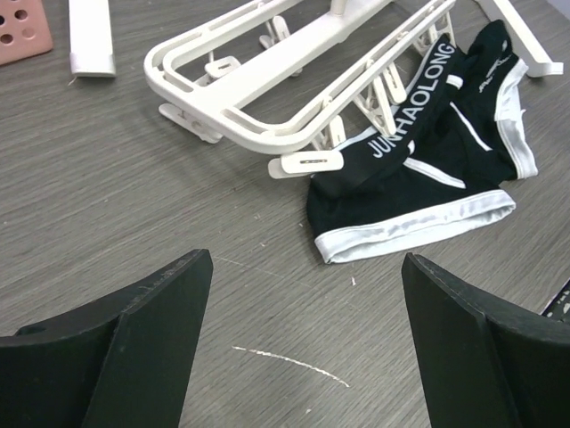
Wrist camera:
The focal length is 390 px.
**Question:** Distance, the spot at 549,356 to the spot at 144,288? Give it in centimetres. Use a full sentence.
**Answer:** The 3D distance between the spot at 549,356 and the spot at 144,288 comes to 9.1 centimetres.

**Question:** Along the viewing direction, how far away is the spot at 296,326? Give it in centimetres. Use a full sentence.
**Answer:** The z-distance from the camera to the spot at 296,326 is 25.7 centimetres.

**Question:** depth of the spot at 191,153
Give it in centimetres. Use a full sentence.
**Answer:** The spot at 191,153 lies at roughly 30.2 centimetres from the camera.

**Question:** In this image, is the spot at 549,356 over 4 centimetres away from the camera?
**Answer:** yep

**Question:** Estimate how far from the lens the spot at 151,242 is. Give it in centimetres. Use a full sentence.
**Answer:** From the lens, the spot at 151,242 is about 26.3 centimetres away.

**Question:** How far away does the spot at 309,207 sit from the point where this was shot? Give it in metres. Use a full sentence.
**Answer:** From where the picture was taken, the spot at 309,207 is about 0.293 metres away.

